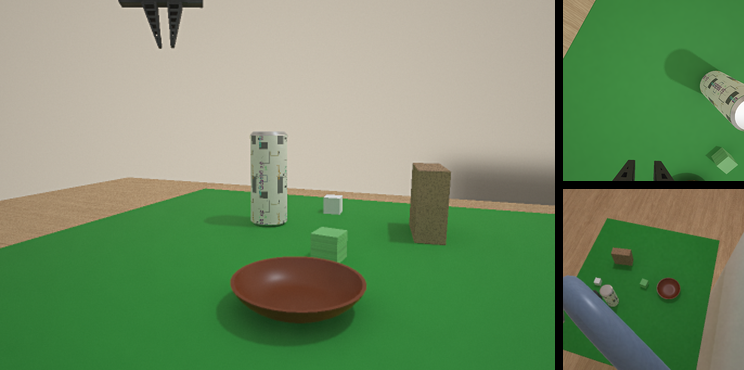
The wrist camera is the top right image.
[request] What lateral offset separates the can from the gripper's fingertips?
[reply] 11.0 cm to the right.
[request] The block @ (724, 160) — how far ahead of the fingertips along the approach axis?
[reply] 22.6 cm.
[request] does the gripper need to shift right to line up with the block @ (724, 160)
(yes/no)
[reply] Yes.
